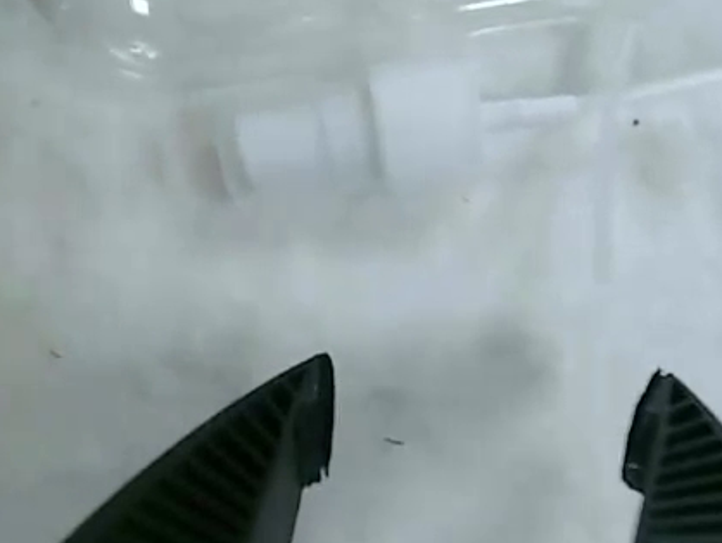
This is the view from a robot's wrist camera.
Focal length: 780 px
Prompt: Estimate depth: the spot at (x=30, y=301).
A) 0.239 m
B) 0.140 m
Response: B

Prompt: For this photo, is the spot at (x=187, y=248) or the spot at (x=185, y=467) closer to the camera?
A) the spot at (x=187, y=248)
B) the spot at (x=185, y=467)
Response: B

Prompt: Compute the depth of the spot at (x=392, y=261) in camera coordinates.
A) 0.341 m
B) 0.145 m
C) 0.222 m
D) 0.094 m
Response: B

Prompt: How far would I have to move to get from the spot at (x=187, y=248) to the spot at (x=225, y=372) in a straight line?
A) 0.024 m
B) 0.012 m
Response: A

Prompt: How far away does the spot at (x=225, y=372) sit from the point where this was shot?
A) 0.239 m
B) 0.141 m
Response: B

